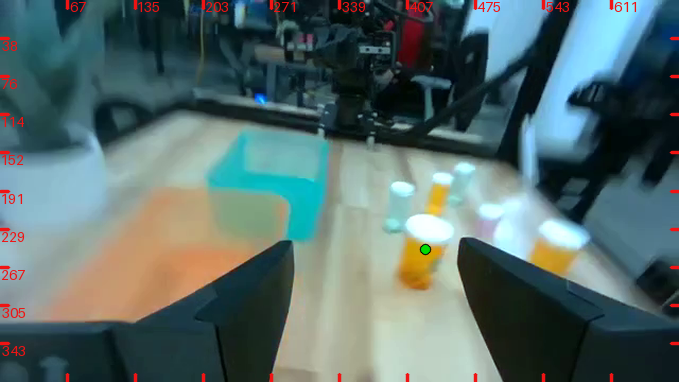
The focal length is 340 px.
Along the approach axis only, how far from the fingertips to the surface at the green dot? About 0.199 meters.
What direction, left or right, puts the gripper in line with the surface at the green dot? Right.
